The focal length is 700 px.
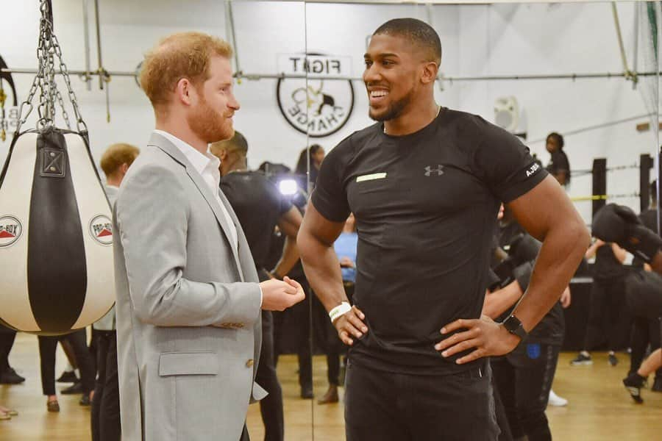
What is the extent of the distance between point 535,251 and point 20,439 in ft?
8.54

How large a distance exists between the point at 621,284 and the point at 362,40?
185 centimetres

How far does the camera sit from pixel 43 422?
356 centimetres

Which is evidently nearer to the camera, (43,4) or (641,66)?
(43,4)

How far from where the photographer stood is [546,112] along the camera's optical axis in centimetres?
363

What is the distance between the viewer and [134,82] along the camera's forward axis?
3701 mm

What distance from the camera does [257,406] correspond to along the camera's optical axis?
11.2 ft

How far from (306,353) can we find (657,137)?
212 centimetres

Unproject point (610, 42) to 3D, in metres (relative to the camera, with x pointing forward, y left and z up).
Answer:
(3.64, -1.45, 0.92)

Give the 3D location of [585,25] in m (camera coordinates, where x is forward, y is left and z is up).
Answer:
(3.62, -1.31, 1.00)

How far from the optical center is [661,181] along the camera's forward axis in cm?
364

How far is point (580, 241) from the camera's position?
166cm

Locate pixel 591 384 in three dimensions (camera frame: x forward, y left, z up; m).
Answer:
(3.72, -1.38, -0.87)

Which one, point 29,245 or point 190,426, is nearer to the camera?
point 190,426

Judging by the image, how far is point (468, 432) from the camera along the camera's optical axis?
162 centimetres

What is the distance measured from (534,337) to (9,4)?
292 centimetres

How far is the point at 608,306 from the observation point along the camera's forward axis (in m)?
3.72

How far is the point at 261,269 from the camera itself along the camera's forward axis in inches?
114

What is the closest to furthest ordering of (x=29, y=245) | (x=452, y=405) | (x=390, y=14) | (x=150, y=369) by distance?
(x=150, y=369) → (x=452, y=405) → (x=29, y=245) → (x=390, y=14)

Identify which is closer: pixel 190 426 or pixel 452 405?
pixel 190 426

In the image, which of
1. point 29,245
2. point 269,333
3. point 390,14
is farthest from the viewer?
point 390,14

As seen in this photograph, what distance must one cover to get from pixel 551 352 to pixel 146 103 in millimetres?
2388

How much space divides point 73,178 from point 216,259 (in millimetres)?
864
